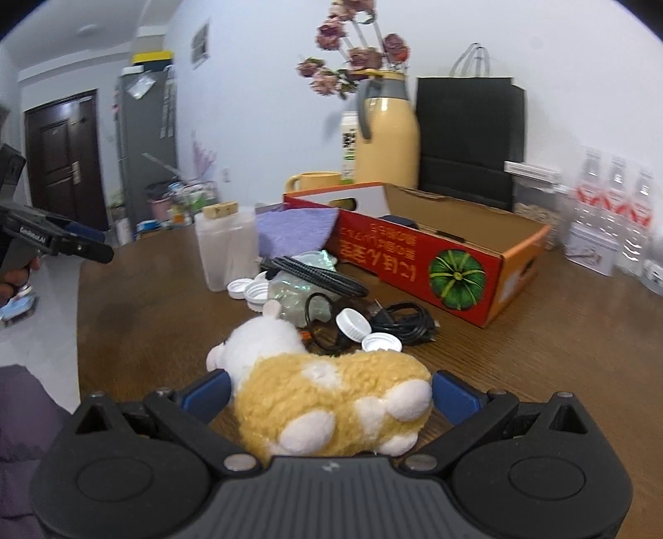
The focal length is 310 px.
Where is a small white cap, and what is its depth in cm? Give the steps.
Pixel: (351, 322)
Opposite edges: (340, 312), (365, 336)
Size in the image = sqrt((365 - 340)^2 + (336 - 312)^2) = 35 px
Actual size: about 2.7 cm
Distance from the camera = focal length * actual size / size in the image = 310 * 2.7 / 35 = 23.9 cm
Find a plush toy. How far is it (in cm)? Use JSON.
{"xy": [300, 403], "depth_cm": 9.8}
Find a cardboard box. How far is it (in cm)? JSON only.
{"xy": [470, 257], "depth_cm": 24.3}
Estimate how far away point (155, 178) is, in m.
2.365
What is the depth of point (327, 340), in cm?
24.8
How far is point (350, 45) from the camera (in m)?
0.738
